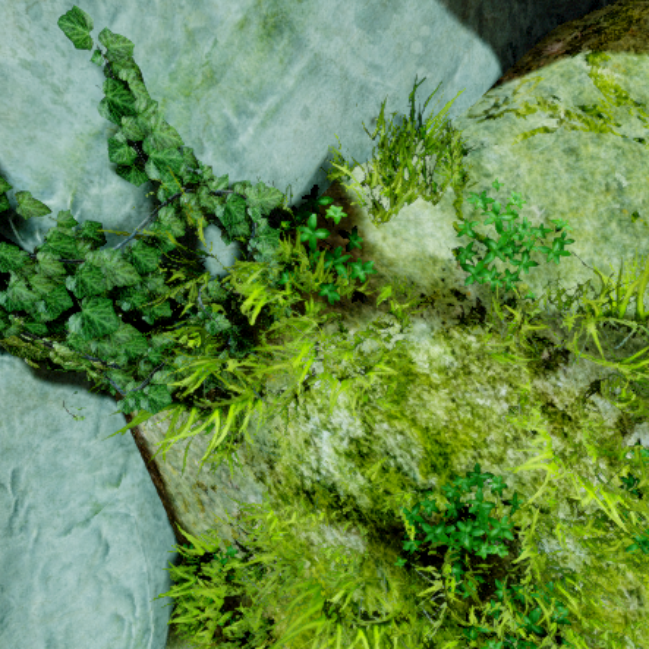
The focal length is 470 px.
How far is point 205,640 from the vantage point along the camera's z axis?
2860 mm

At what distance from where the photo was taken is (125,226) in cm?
220

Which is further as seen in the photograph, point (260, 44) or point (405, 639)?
point (405, 639)

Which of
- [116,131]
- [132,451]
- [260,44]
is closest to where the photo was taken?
[116,131]

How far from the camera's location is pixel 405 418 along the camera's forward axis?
264 centimetres

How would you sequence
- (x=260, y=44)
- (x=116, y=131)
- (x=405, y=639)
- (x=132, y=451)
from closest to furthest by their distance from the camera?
1. (x=116, y=131)
2. (x=260, y=44)
3. (x=405, y=639)
4. (x=132, y=451)

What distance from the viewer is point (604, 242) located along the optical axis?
2591 millimetres

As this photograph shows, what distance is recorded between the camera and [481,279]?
265cm

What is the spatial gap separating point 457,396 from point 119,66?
227 cm

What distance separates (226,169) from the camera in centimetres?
238

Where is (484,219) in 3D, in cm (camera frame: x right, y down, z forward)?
(89, -57, 268)

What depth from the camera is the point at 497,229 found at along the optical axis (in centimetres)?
256

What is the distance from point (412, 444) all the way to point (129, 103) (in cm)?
220

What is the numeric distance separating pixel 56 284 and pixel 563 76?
2901 millimetres

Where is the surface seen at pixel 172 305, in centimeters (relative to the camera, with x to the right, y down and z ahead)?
(-79, -9, 244)

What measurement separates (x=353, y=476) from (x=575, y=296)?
5.19 ft

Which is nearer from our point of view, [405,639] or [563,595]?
[563,595]

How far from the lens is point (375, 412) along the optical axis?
2.63 metres

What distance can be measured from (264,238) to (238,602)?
7.84 ft

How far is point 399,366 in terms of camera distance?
8.04 feet

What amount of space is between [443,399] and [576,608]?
1.18 m

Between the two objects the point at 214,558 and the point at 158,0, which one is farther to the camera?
the point at 214,558

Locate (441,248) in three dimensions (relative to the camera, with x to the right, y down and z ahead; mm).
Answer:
(655, -413, 2675)
